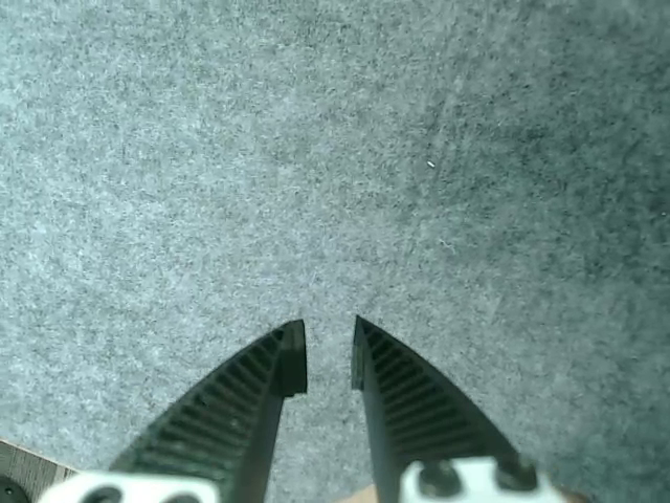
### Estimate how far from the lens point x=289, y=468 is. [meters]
0.248

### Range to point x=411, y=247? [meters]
0.220

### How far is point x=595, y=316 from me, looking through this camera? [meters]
0.215

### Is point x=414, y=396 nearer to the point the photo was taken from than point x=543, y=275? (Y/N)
Y.

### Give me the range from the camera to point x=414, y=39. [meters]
0.205

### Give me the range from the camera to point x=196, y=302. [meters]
0.239

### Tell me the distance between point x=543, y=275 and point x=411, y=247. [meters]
0.060

